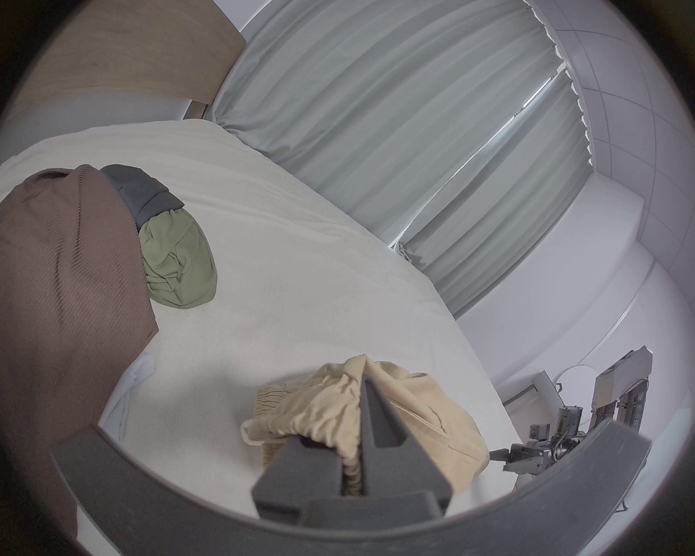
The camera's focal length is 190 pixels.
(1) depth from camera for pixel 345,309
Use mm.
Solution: About 389 millimetres.
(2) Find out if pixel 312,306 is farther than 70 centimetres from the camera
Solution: No.
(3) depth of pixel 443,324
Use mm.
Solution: About 876 millimetres.
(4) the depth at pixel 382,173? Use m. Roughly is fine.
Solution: About 1.03 metres.
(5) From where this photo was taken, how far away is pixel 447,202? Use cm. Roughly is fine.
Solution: About 117 centimetres.
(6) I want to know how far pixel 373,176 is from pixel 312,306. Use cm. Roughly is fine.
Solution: About 100 centimetres.
